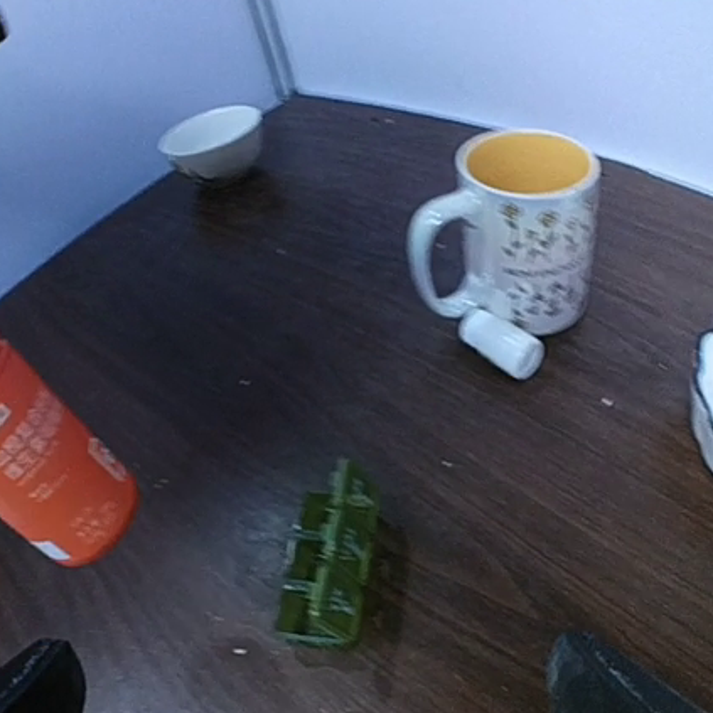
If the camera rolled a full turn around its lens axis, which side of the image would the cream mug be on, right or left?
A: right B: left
A
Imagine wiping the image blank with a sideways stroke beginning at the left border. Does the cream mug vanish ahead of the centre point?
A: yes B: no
B
